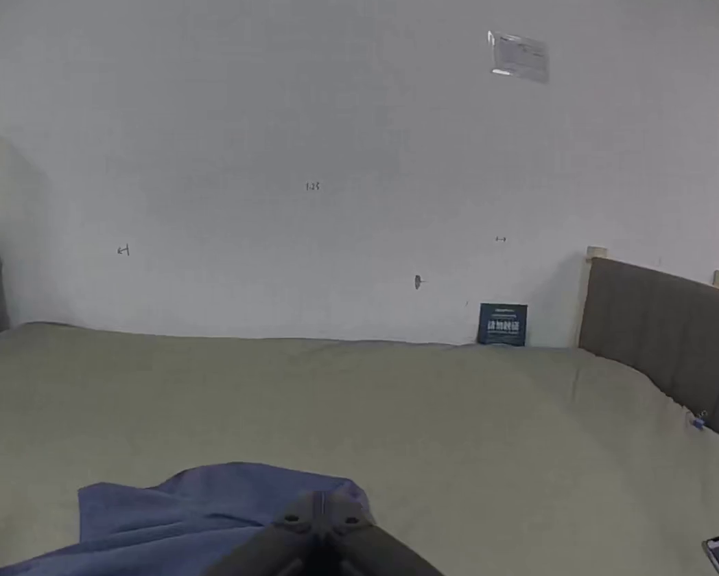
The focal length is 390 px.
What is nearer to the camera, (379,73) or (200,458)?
(200,458)

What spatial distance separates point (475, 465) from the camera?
549 millimetres

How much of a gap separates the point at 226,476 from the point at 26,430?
1.367 ft

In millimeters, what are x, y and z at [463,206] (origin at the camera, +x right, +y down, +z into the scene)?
(326, -258, 1188)

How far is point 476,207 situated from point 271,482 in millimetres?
1016

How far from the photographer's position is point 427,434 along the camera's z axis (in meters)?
0.64

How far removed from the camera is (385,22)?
1.07 metres

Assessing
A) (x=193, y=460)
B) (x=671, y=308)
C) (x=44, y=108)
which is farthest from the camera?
(x=44, y=108)

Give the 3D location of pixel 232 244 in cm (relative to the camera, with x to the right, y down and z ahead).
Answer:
(-38.9, -14.1, 116.2)

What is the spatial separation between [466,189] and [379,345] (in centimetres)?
55.3

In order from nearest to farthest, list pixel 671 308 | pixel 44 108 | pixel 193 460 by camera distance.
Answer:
1. pixel 193 460
2. pixel 671 308
3. pixel 44 108

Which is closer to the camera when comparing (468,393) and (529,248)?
(468,393)

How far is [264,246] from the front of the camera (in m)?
1.17

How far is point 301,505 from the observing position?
9.5cm

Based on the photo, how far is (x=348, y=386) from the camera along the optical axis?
820 millimetres

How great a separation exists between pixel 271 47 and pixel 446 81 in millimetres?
555

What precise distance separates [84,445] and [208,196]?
0.84 meters

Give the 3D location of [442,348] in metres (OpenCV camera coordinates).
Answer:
(0.245, 0.174, 1.123)

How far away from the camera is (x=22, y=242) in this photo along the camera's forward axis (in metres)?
1.10

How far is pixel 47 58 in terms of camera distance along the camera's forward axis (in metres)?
0.99

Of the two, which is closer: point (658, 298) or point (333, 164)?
point (658, 298)

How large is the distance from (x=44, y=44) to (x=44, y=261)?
87.2cm

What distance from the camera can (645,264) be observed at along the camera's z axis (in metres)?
1.25
